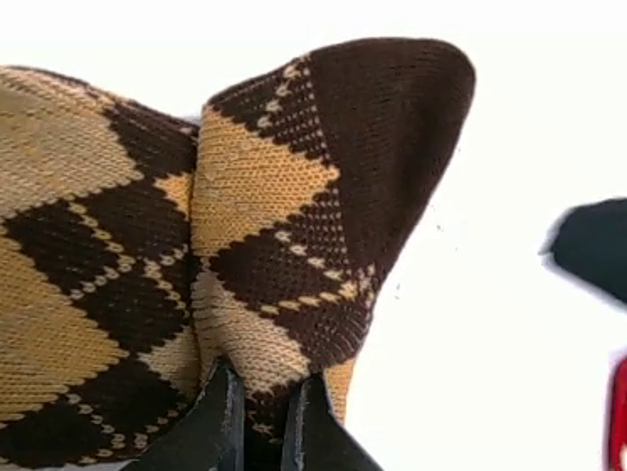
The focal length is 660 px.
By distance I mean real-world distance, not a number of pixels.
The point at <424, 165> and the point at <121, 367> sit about 8.6 cm from each other.
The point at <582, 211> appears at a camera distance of 15.1 cm.
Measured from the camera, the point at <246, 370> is 13.2 cm away.
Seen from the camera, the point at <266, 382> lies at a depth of 12.5 cm.
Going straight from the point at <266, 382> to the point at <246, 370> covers 0.9 cm.
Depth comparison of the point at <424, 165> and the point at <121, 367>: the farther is the point at <424, 165>.
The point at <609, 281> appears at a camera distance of 15.1 cm.
